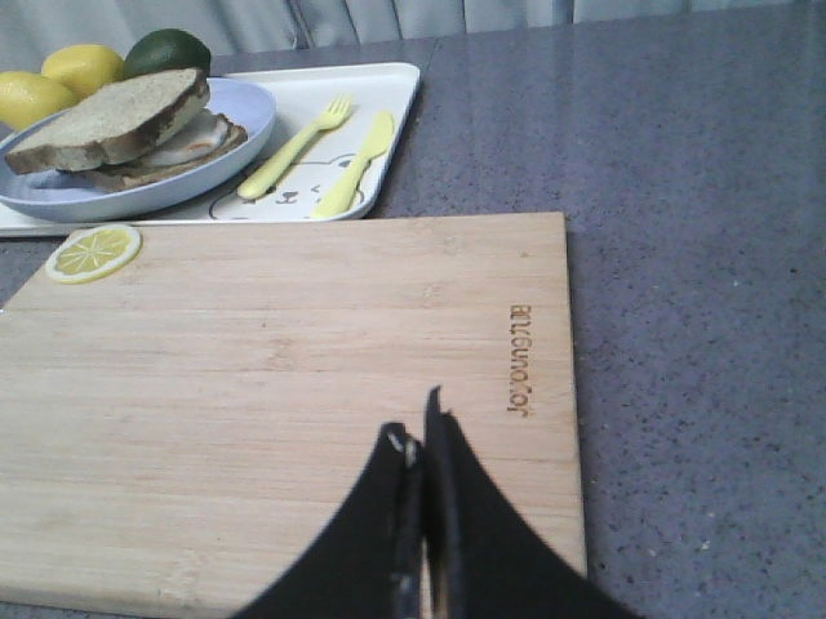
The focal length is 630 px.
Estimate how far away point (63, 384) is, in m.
0.32
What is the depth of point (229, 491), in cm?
25.7
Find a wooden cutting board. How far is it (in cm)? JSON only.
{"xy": [285, 350], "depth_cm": 31.6}
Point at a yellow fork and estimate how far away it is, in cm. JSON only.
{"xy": [293, 147], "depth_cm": 49.6}
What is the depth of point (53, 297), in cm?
37.7
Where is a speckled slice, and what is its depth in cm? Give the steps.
Location: (109, 120)
Edges: (39, 172), (204, 73)
Span in the image = √((204 - 39)² + (172 - 73)²) = 192 px
Physical span ≈ 14.3 cm
Depth = focal length × physical span / span in the image = 630 × 14.3 / 192 = 46.9 cm
